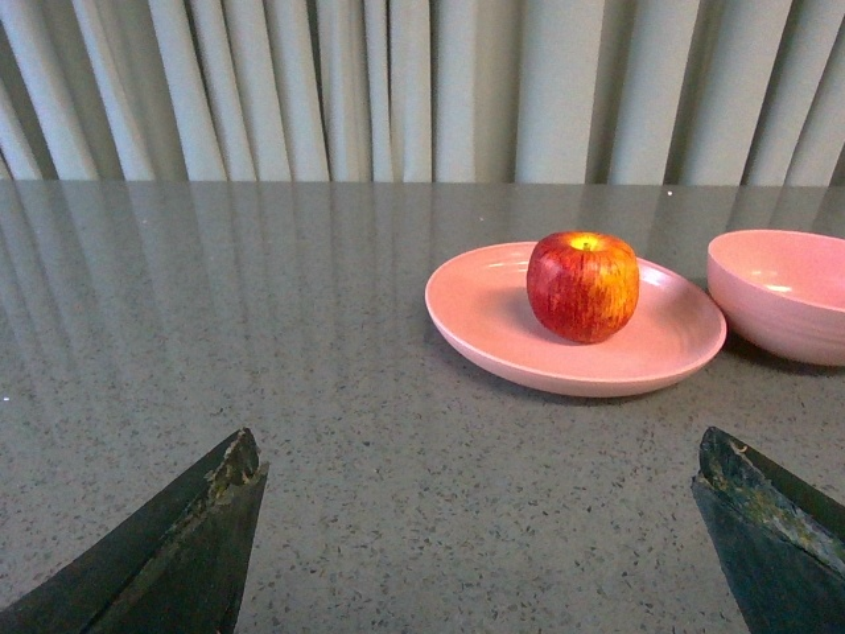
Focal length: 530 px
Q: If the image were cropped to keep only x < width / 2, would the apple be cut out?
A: yes
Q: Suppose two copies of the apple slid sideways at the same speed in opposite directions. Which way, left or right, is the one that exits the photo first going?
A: right
